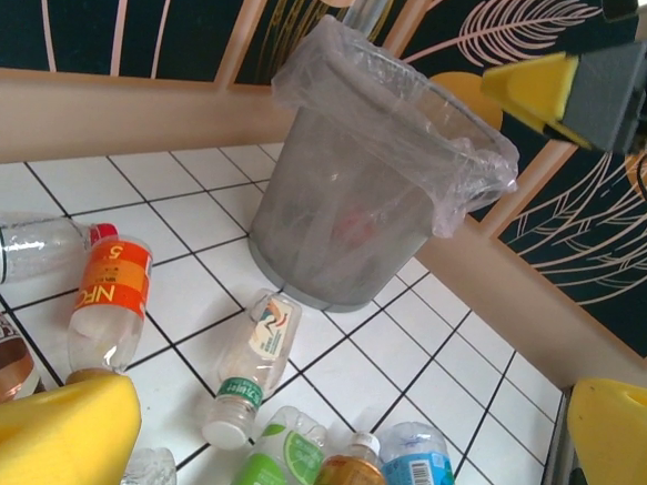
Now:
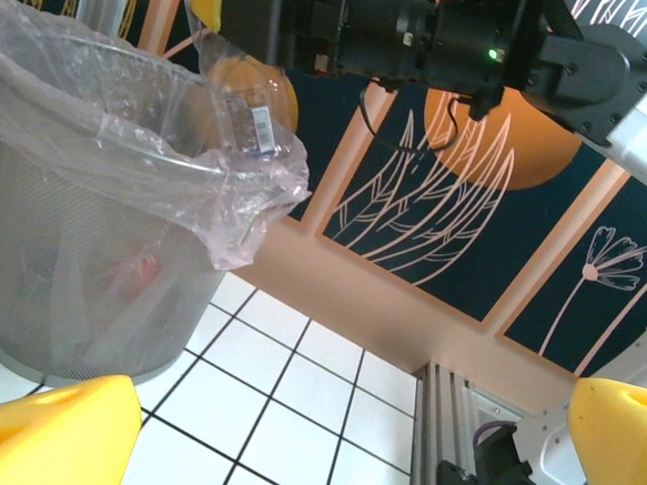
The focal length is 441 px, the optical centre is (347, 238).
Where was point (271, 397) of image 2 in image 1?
[433, 358]
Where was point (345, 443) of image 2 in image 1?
[490, 417]
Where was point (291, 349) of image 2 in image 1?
[452, 327]
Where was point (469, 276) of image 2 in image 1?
[641, 309]
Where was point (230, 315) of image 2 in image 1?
[407, 286]
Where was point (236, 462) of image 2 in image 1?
[403, 394]
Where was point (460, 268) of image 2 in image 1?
[631, 298]
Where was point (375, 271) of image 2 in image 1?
[541, 282]
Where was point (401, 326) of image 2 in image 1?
[554, 341]
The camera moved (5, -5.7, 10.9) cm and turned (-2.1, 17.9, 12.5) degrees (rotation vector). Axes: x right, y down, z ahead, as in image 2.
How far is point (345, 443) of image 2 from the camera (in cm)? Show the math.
Same point in image 1: (490, 417)
Lens distortion: small
With the camera's turn undone = (490, 417) rotated by (2.1, -17.9, -12.5) degrees = (378, 370)
Parallax in y = 370 − 443 = -73 px
Pixels from centre = 370 − 238 = 132 px
Depth = (focal length × move down − pixels from centre × move ahead) / parallax = (441 × (-5.7) − 132 × 10.9) / (-73) = (-2513.7 − 1438.8) / (-73) = -3952.5 / (-73) = 54.1 cm
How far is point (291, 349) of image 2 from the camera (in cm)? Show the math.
Same point in image 1: (452, 327)
Lens distortion: small
With the camera's turn undone = (452, 327) rotated by (2.1, -17.9, -12.5) degrees = (327, 299)
Parallax in y = 299 − 349 = -50 px
Pixels from centre = 299 − 238 = 61 px
Depth = (focal length × move down − pixels from centre × move ahead) / parallax = (441 × (-5.7) − 61 × 10.9) / (-50) = (-2513.7 − 664.9) / (-50) = -3178.6 / (-50) = 63.6 cm
